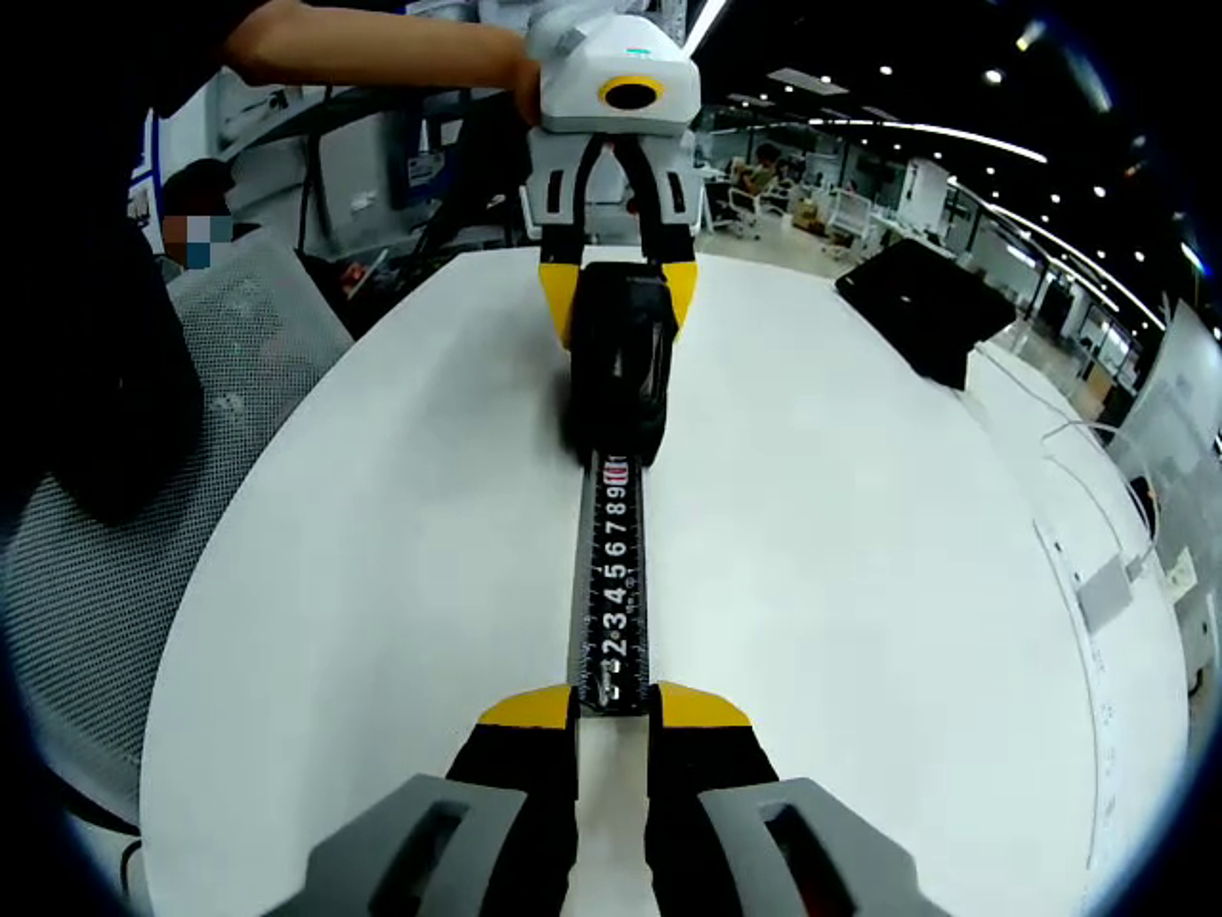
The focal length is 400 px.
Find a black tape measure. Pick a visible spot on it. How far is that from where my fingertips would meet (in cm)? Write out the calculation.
Where the fingertips would meet: at (627, 670), depth: about 12.5 cm
Black tape measure: at (613, 663), depth: about 12.4 cm
Ahead = object depth - fingertip depth = 12.4 - 12.5 = -0.1 cm
Right of the fingertips: about -0.5 cm
Down from the fingertips: about -0.3 cm
Distance = sqrt(ahead^2 + right^2 + down^2) = sqrt((-0.1)^2 + (-0.5)^2 + (-0.3)^2) = 0.6 cm
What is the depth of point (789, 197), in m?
3.72
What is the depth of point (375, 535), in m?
0.17
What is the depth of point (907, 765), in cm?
10.2
